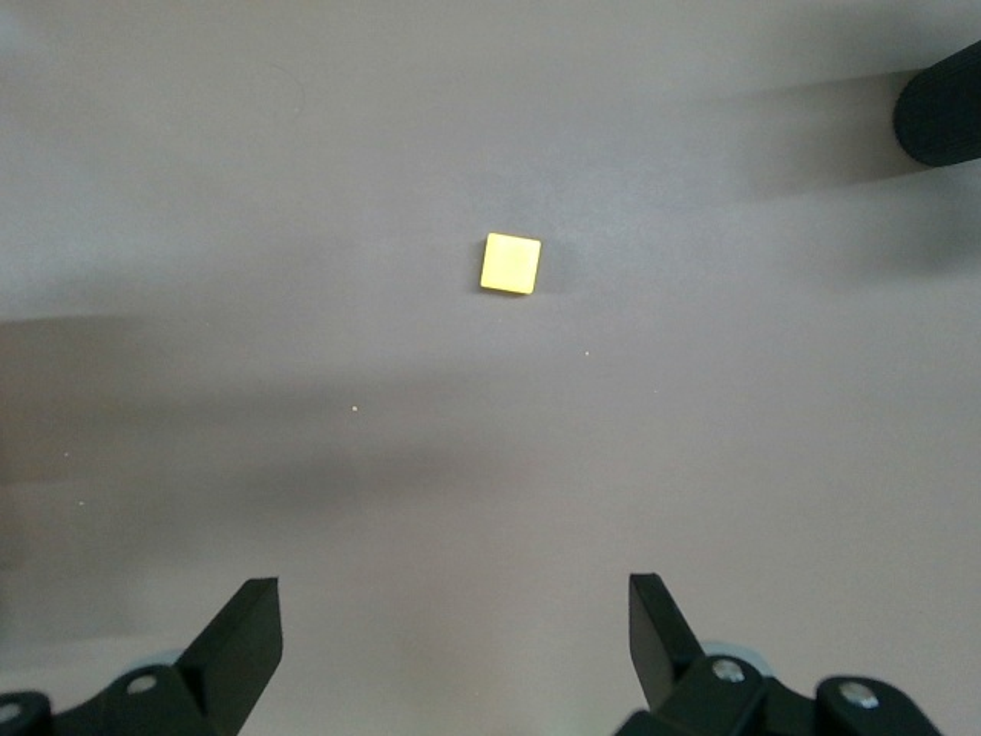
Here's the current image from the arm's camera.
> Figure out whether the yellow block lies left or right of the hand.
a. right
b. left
a. right
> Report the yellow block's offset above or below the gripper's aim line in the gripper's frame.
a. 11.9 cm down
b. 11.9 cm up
b. 11.9 cm up
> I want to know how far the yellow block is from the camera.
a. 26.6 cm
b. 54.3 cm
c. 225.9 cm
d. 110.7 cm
b. 54.3 cm
